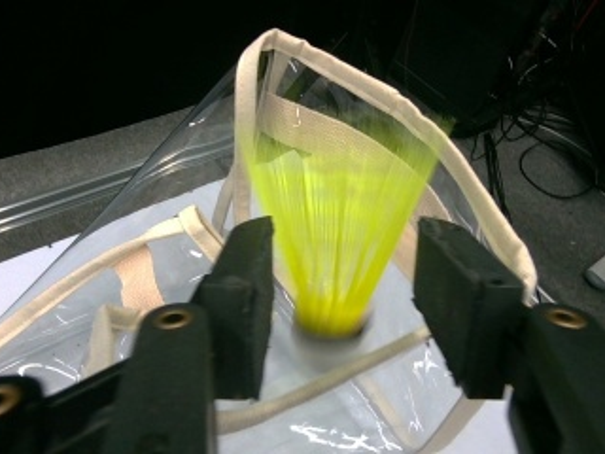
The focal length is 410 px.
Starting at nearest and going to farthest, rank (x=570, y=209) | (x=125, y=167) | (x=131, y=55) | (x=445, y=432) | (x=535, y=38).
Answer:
1. (x=445, y=432)
2. (x=131, y=55)
3. (x=125, y=167)
4. (x=570, y=209)
5. (x=535, y=38)

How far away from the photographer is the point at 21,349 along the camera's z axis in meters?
0.248

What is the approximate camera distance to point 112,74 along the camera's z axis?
44.13 inches

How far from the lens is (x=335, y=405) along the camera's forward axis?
0.290 meters

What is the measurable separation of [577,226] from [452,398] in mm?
1311

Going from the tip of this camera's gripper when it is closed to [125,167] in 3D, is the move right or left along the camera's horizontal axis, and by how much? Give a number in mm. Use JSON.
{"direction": "left", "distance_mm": 524}

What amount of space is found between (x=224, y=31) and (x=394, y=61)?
67.6cm

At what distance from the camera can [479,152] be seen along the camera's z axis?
1.500 m

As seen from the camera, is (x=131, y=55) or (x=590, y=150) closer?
(x=131, y=55)

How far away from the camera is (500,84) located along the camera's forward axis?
58.23 inches

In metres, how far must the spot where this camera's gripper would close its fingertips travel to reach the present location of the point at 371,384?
0.219

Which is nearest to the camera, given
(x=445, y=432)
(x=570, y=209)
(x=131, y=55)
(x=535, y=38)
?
(x=445, y=432)

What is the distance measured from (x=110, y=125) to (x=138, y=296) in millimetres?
1161

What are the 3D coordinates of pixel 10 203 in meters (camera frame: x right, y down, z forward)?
(-0.772, -0.063, 1.096)

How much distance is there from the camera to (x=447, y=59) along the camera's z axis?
4.790 ft

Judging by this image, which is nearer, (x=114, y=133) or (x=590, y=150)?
(x=114, y=133)

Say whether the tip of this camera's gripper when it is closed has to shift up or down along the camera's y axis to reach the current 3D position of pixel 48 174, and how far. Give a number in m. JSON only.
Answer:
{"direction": "up", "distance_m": 0.152}

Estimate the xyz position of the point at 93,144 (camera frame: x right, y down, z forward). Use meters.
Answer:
(-0.622, -0.246, 1.234)

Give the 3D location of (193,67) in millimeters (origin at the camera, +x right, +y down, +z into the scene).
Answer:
(-326, -481, 1239)

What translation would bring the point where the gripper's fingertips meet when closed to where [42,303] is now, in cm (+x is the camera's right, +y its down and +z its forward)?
(-16.3, 3.8, 12.9)

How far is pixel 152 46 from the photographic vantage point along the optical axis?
1.122 meters

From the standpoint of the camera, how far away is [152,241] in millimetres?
238

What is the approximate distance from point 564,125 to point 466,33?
62.1 centimetres

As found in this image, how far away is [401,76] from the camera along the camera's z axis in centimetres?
160.6

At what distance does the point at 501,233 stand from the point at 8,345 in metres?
0.273

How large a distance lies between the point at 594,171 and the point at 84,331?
174.3 cm
